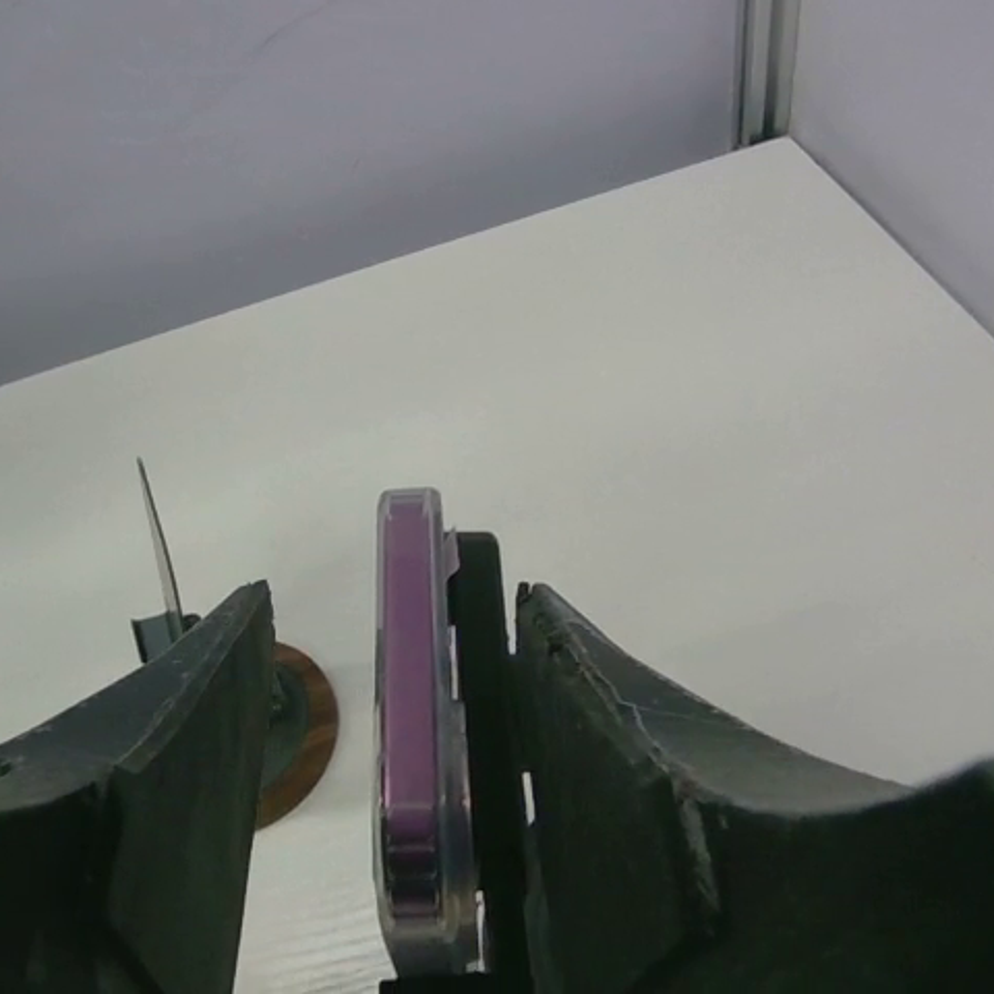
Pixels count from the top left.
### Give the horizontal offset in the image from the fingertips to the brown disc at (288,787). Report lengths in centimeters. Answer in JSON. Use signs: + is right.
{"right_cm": -4.7}

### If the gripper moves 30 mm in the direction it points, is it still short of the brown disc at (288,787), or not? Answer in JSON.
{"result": true}

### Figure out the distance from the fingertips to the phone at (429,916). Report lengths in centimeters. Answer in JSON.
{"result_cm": 5.4}

